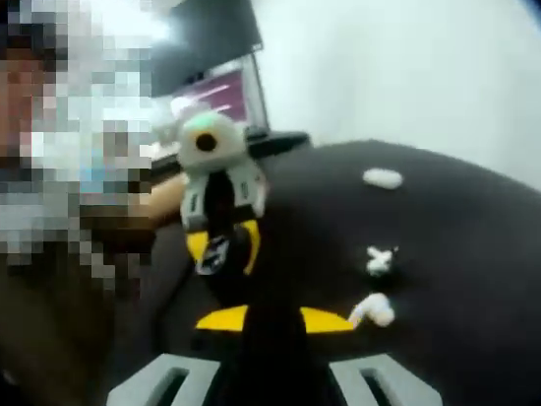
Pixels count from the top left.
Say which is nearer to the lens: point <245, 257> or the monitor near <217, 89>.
Going with point <245, 257>.

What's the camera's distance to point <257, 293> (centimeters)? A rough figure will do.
The depth is 15cm.

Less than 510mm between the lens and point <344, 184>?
Yes.

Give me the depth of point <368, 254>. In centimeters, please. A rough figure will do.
Depth: 16cm.

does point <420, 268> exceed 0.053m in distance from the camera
Yes.

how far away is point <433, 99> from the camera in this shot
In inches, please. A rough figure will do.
Its depth is about 15in.

